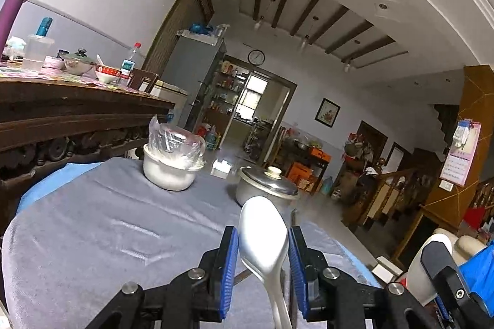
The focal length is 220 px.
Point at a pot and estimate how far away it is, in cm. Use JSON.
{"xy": [267, 183], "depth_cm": 63.9}
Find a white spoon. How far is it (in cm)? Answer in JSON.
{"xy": [263, 233], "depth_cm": 12.5}
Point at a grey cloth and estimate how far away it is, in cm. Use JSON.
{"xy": [110, 228], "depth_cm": 31.0}
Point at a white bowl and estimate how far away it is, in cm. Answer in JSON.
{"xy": [170, 178], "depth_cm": 53.8}
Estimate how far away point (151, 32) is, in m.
1.86
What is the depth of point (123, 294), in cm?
6.1
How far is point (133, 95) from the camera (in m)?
0.57
